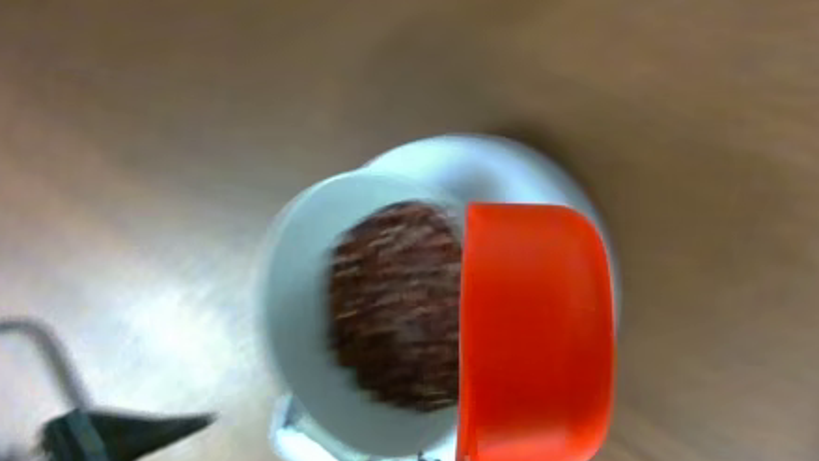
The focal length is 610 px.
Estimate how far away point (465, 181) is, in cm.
27.5
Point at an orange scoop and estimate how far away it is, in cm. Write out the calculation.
Position in the image: (536, 286)
Edges: (461, 340), (612, 345)
Span in pixels = sqrt((612 - 461)**2 + (345 - 340)**2) = 151 px
Physical span ~ 2.6 cm
Distance from the camera = focal length * physical span / span in pixels = 610 * 2.6 / 151 = 10.5 cm
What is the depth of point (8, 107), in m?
0.480
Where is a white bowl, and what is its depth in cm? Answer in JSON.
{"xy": [377, 430], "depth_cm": 27.0}
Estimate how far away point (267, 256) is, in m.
0.266
